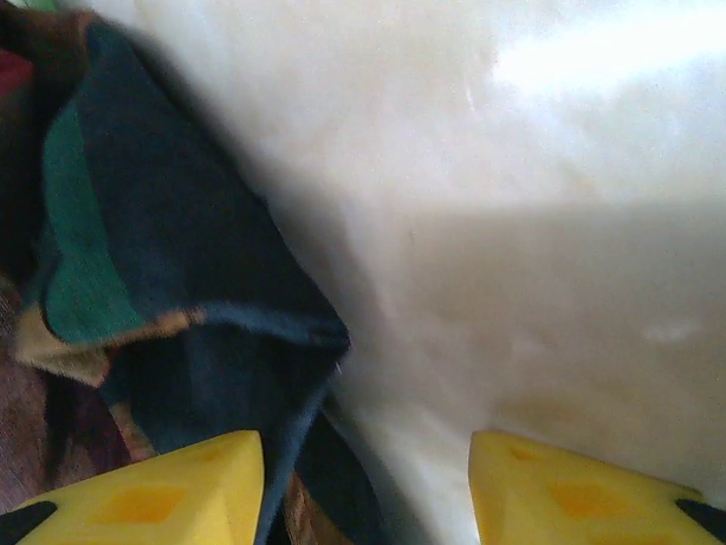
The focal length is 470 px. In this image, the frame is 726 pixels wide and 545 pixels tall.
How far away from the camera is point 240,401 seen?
4.08 inches

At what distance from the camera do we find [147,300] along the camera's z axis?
8.3cm

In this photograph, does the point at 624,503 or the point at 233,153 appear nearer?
the point at 624,503

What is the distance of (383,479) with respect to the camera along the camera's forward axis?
0.444 ft

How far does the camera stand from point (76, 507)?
62 mm

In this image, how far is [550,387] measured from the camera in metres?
0.07

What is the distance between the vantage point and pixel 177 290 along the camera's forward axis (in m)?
0.08

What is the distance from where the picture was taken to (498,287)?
72 mm

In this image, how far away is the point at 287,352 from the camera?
0.335 ft

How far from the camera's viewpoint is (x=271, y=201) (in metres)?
0.11

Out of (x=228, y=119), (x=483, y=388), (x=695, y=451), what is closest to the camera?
(x=695, y=451)

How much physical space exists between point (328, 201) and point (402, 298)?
24mm

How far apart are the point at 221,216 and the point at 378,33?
4.7 cm

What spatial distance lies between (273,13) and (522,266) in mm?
60

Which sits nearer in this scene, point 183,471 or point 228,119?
point 183,471

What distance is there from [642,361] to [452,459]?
0.06 m

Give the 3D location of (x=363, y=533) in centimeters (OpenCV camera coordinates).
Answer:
(0.0, 6.9, 12.1)

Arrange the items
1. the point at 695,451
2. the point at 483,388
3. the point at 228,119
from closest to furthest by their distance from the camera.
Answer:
the point at 695,451
the point at 483,388
the point at 228,119

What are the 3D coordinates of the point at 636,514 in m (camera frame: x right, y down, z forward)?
(0.036, 0.032, 0.060)

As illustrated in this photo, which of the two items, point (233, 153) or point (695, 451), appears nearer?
point (695, 451)

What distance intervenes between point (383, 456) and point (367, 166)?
3.33 inches

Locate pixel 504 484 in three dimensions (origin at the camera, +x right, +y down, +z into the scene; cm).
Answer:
(2.3, 3.4, 7.3)

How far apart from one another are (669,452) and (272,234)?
7.8cm
